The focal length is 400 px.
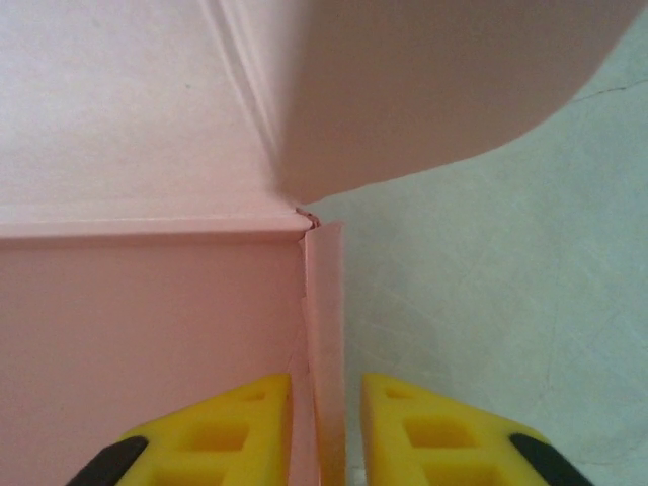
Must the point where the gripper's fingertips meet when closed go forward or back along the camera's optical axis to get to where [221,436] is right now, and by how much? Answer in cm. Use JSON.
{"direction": "back", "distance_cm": 2.1}

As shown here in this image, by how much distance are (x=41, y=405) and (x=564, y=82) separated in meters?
0.185

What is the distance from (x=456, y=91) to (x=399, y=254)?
47 millimetres

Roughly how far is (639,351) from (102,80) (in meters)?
0.176

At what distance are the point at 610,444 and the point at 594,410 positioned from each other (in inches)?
0.40

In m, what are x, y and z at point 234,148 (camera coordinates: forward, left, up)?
(0.116, 0.025, 0.028)

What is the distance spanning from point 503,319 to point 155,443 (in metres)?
0.093

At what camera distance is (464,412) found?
2.76 inches

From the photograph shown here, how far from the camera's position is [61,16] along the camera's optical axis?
12.4 cm

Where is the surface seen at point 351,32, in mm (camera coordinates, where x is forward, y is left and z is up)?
(111, -9, 60)

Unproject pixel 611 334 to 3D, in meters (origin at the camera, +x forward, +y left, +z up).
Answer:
(0.110, -0.081, -0.025)

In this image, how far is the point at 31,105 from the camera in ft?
0.409

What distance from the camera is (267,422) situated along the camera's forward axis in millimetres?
68

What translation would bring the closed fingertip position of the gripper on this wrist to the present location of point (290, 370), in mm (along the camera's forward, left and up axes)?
(24, 10, -2)

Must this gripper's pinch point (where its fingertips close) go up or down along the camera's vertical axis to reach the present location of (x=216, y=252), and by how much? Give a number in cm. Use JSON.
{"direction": "up", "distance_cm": 3.3}

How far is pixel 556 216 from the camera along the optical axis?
0.364ft

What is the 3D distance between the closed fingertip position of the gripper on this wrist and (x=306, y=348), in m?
0.025

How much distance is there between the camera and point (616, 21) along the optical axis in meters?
0.110

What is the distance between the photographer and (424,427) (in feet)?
0.233

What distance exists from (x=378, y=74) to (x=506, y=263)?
6.4 cm

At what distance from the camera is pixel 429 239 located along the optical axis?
0.374 feet

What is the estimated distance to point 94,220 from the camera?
122 mm
